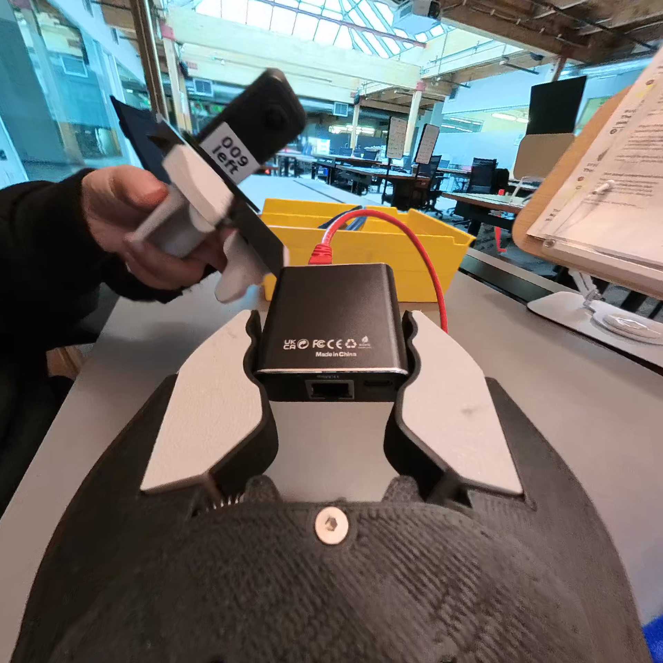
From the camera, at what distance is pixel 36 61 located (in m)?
3.58

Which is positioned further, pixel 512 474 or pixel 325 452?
pixel 325 452

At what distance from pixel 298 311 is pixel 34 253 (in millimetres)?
230

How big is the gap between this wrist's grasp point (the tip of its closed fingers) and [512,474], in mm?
100

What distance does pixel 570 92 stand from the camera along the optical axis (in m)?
1.38

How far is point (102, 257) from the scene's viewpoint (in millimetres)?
215

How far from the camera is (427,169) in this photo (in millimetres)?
3589

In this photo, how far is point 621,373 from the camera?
12.38 inches

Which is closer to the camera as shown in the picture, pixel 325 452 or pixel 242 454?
pixel 242 454

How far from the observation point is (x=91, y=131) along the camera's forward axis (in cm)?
461.5

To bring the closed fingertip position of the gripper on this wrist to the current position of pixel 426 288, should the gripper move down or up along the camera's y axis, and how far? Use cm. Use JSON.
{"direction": "up", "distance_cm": 5.6}

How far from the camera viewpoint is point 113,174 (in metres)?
0.18

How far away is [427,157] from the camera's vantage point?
2.91m

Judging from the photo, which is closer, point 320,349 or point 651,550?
point 320,349

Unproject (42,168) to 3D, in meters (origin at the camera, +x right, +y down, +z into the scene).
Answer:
(-4.157, -2.340, 3.999)

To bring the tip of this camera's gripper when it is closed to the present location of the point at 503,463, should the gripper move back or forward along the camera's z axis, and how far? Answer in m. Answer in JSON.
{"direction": "back", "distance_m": 0.080}

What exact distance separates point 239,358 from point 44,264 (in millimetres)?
224

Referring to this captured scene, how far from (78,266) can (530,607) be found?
0.988 ft

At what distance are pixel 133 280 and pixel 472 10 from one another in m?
7.15

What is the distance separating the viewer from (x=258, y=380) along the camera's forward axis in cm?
9.5

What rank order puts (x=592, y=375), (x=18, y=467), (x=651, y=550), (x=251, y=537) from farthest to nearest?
1. (x=592, y=375)
2. (x=18, y=467)
3. (x=651, y=550)
4. (x=251, y=537)

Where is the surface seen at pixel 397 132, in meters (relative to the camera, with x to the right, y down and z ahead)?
(0.624, -1.871, 2.610)

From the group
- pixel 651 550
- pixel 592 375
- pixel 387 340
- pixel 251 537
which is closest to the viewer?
pixel 251 537

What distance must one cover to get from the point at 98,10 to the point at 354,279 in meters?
8.15

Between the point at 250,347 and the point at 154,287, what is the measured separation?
6.73 inches

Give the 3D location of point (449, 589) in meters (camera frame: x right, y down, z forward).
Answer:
(0.018, 0.040, 0.043)

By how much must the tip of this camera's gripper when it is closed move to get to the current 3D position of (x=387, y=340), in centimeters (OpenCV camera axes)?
(1.9, 1.1, -4.8)
